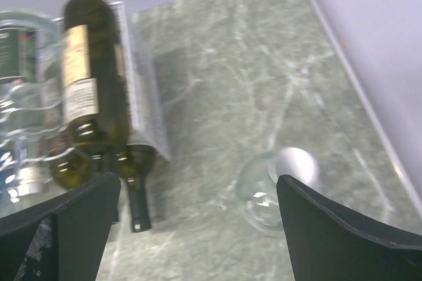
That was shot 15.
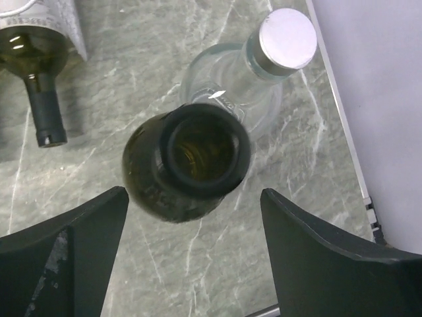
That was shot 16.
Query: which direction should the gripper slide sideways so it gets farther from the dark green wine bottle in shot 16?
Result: right
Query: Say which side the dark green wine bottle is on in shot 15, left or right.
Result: left
